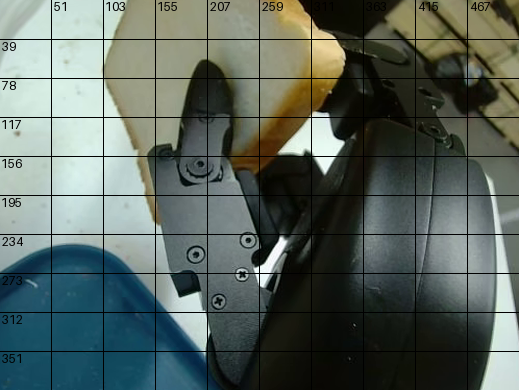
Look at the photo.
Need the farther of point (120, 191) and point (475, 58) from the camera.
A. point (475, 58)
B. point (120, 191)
A
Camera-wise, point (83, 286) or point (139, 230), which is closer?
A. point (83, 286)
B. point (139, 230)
A
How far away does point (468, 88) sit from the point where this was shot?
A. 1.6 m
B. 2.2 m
B
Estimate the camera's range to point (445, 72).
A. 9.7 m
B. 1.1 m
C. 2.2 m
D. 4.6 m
C
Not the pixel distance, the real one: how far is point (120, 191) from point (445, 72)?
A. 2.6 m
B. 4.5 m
A
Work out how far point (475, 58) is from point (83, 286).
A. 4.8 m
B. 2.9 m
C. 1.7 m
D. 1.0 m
B
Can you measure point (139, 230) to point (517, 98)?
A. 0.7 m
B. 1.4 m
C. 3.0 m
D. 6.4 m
C
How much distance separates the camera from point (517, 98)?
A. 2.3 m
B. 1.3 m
A
